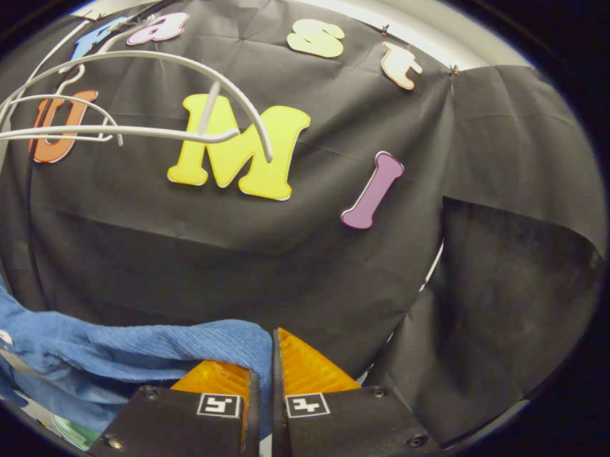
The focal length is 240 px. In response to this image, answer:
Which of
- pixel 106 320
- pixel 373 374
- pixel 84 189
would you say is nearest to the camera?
pixel 84 189

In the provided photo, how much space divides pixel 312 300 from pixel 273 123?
642 millimetres

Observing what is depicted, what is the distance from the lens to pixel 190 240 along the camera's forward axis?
0.61 m

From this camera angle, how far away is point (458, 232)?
72.4 cm

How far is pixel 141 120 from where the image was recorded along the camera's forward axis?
1.519ft

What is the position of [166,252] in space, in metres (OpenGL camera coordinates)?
(-0.410, -0.077, -0.593)

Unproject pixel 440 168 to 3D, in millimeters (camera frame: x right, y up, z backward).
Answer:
(548, 273, -772)

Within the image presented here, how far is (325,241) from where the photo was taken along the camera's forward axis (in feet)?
2.33

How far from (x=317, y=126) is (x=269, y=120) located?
0.14 meters

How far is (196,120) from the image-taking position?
514 mm

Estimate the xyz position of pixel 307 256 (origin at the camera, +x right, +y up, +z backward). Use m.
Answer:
(0.010, -0.098, -0.709)

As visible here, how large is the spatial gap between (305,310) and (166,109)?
0.86 m

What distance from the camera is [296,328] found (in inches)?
30.15

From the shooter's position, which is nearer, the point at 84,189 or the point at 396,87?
the point at 84,189

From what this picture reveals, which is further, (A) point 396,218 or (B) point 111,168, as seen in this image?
(A) point 396,218

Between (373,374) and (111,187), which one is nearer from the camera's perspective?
(111,187)

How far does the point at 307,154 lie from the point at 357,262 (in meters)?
0.42

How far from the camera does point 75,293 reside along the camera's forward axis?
49.2cm

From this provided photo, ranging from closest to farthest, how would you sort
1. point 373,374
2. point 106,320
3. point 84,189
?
point 84,189 < point 106,320 < point 373,374

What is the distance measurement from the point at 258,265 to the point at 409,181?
23.89 inches

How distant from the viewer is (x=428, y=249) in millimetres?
831

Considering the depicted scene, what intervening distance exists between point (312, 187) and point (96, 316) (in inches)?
37.88

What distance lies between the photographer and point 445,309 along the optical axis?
2.424 ft
